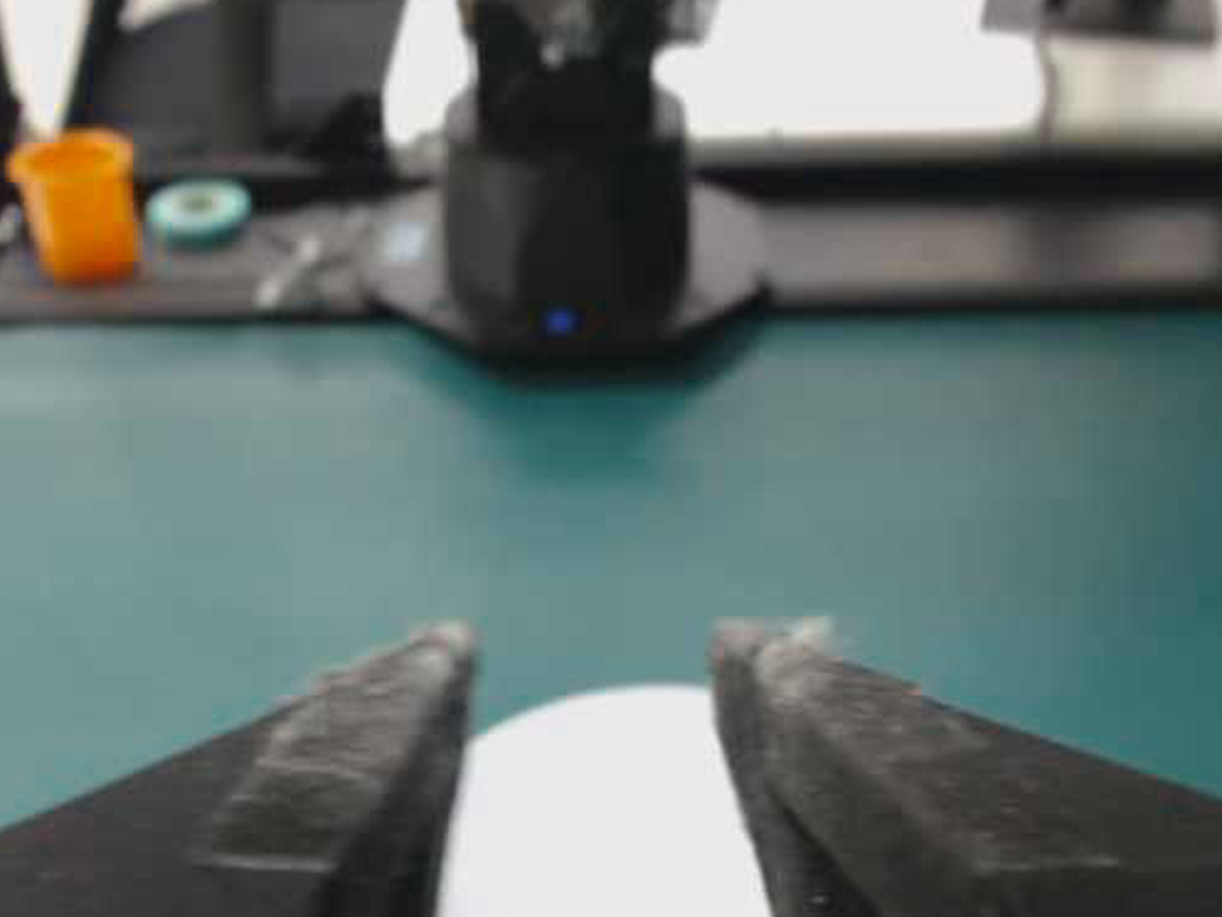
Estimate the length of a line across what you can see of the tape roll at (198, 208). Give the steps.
Physical span ≈ 5.8 cm
Edges: (146, 219), (250, 211)
Apparent span = √((250 − 146)² + (219 − 211)²) = 104 px
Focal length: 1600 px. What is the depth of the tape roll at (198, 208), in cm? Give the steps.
Depth = focal length × physical span ÷ apparent span = 1600 × 5.8 ÷ 104 = 89.2 cm
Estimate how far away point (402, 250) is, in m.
0.83
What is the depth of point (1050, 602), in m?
0.62
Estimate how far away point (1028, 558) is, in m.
0.64
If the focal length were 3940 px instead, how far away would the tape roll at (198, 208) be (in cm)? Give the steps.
Depth = focal length × physical span ÷ apparent span = 3940 × 5.8 ÷ 104 = 219.7 cm
